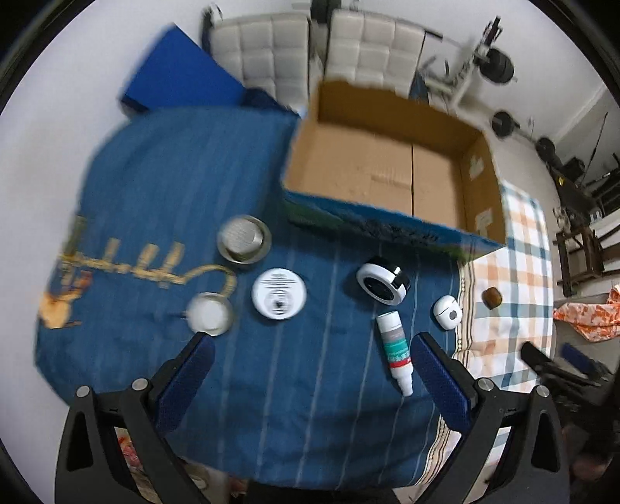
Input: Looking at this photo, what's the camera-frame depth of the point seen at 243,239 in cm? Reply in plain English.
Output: About 30.2 centimetres.
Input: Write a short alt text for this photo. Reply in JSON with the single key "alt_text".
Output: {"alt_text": "Wide-angle view past two gripper fingers of a cloth-covered surface with a cardboard box and several small objects, with gym weights in the background."}
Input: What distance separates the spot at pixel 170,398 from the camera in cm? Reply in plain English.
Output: About 6.7 centimetres.
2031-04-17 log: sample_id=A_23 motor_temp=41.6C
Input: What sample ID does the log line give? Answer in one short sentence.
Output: The sample ID in the log line is A_23.
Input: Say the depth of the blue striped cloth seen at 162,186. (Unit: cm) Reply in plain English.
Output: Approximately 35.2 centimetres.
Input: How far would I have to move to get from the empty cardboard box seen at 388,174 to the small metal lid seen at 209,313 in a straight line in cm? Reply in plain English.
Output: My estimate is 37.0 centimetres.
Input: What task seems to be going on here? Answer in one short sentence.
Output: A gripper seems to be about to pick up small items from the cloth, perhaps to put them in the box.
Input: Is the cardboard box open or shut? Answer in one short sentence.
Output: The cardboard box is open.
